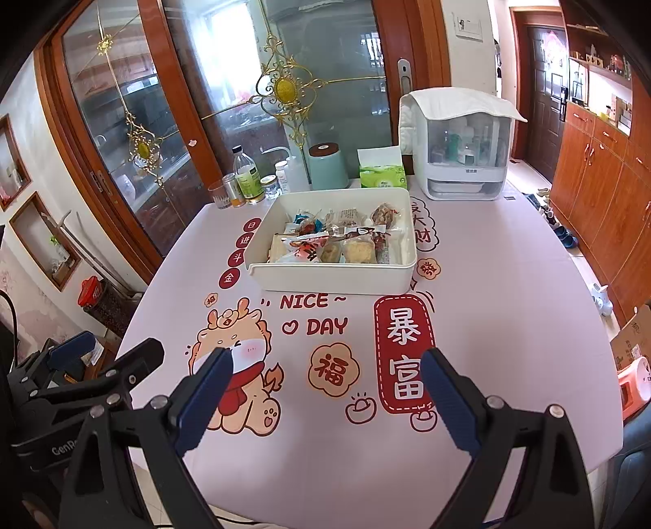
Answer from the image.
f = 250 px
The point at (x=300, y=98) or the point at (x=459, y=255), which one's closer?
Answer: The point at (x=459, y=255)
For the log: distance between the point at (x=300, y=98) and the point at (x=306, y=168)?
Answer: Approx. 223 mm
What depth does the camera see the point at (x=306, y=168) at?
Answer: Approx. 690 mm
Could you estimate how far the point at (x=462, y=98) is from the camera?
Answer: Approx. 384 mm
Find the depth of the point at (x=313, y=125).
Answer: Approx. 652 mm
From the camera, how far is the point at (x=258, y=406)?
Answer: Approx. 341 mm
